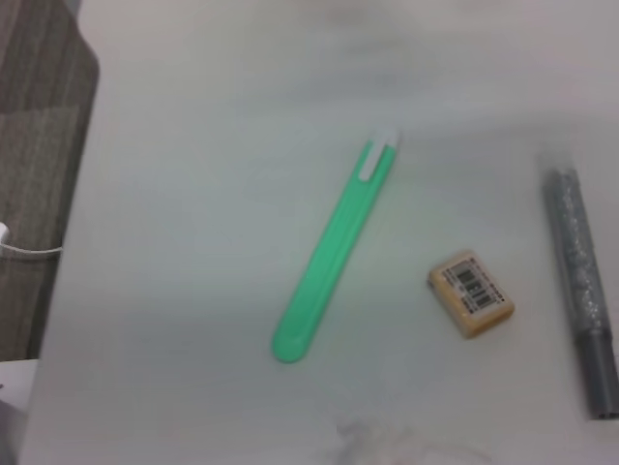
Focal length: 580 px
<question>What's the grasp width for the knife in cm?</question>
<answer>approximately 1.5 centimetres</answer>
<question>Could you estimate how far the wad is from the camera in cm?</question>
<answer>approximately 23.1 centimetres</answer>
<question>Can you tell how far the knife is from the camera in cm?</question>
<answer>approximately 26.6 centimetres</answer>
